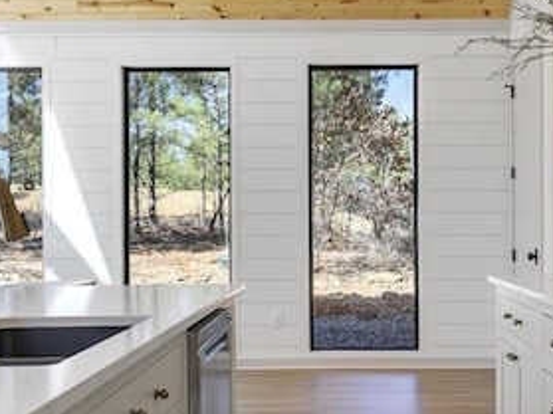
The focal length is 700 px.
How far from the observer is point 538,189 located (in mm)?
4562

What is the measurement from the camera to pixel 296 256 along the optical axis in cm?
548

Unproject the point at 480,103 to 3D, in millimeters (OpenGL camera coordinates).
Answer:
(1605, 803, -5427)

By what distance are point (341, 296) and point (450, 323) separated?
883mm

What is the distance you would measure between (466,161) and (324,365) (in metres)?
1.95

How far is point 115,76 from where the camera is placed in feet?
18.4

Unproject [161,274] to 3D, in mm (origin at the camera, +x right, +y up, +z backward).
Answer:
(-922, -551, -5685)

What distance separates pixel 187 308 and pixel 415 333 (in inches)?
141

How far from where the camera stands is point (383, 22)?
547 centimetres

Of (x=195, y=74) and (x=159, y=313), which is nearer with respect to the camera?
(x=159, y=313)

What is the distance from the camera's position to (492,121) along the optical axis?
5.41 metres

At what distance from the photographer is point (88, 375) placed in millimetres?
1205

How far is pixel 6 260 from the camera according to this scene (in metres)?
5.70

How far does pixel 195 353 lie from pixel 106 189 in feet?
12.1

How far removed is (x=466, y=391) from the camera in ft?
15.3

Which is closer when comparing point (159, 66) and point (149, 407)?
point (149, 407)

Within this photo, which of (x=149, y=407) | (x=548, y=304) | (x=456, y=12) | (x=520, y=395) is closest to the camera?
(x=149, y=407)

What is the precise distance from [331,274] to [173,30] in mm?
2287

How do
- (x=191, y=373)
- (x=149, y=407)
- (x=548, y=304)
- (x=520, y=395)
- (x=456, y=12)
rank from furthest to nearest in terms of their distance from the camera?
1. (x=456, y=12)
2. (x=520, y=395)
3. (x=548, y=304)
4. (x=191, y=373)
5. (x=149, y=407)

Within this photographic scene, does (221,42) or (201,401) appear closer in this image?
(201,401)

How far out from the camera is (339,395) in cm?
460

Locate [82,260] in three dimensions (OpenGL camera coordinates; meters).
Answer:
(-1.53, -0.43, -5.59)

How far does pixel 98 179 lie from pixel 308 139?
66.2 inches
